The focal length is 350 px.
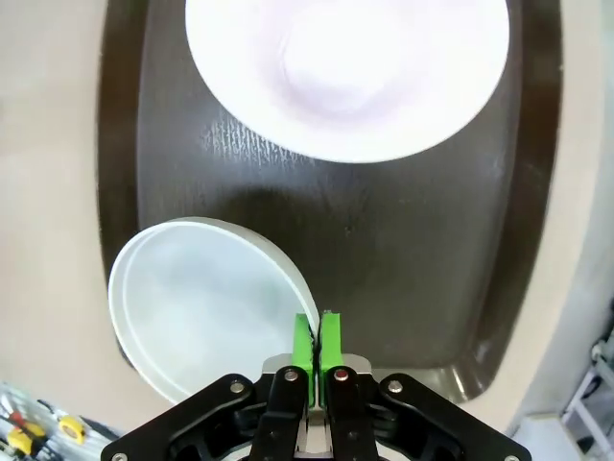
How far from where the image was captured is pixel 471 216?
21.5 cm

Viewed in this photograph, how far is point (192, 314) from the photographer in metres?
0.18

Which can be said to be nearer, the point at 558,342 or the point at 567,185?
the point at 567,185

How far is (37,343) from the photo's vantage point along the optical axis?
0.27 metres

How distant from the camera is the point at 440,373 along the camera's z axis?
25.2 centimetres

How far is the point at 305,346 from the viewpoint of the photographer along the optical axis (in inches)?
4.78

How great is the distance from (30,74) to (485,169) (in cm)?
35.0

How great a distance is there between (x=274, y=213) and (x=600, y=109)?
0.844ft

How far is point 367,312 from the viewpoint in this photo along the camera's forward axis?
239mm

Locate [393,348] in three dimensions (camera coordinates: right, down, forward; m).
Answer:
(0.062, 0.083, 0.249)

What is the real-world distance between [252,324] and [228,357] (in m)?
0.03

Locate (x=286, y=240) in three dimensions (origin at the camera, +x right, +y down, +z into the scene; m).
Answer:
(-0.016, 0.001, 0.223)

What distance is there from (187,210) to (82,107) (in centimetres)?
11.4

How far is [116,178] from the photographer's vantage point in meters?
0.20

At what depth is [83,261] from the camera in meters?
0.24

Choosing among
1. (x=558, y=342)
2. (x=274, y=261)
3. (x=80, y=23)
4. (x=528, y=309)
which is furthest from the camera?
(x=558, y=342)

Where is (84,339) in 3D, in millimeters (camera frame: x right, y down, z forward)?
(-208, 93, 263)

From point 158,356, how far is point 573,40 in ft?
1.14

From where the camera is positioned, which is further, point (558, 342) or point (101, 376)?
point (558, 342)

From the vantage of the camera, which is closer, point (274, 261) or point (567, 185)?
point (274, 261)

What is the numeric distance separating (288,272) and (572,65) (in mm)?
244

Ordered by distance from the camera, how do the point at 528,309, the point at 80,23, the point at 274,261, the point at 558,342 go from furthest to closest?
1. the point at 558,342
2. the point at 528,309
3. the point at 80,23
4. the point at 274,261

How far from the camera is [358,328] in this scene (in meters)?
0.24
